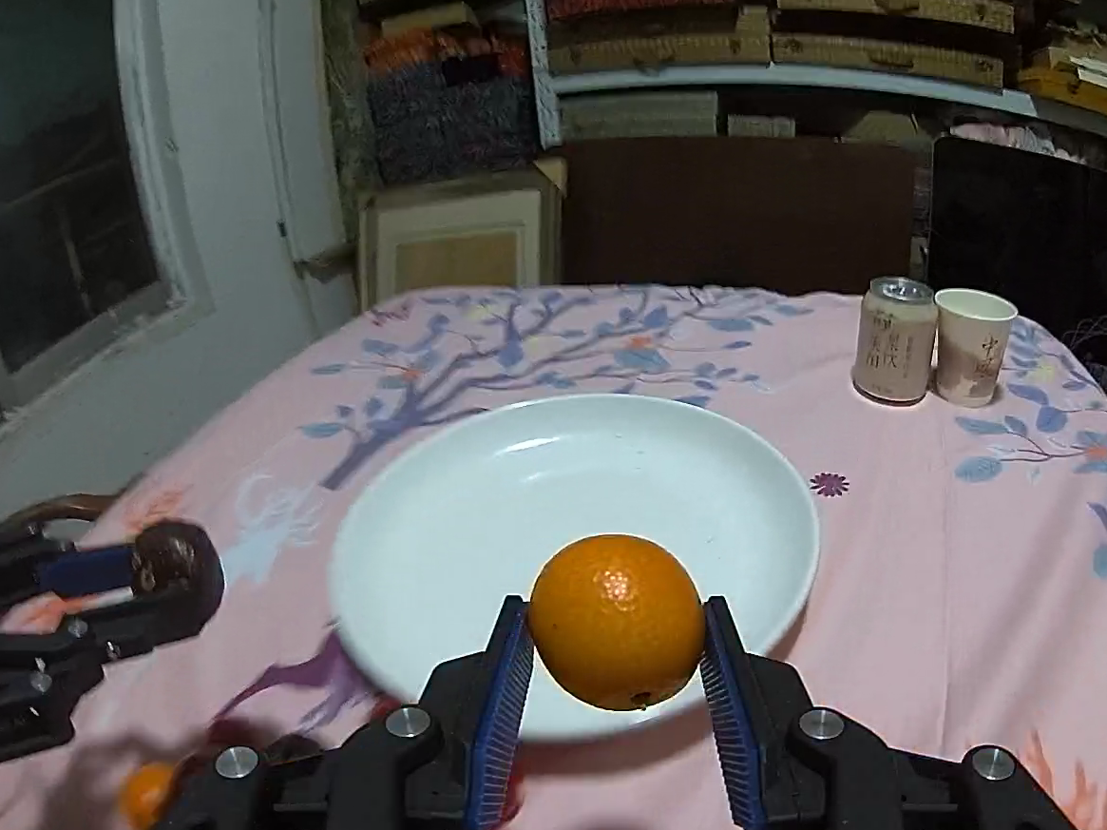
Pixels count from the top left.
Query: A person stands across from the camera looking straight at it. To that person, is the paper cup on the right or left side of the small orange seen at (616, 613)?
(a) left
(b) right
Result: a
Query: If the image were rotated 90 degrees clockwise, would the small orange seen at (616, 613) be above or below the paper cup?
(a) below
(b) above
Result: b
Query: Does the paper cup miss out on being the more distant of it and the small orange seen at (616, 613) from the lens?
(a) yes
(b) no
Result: b
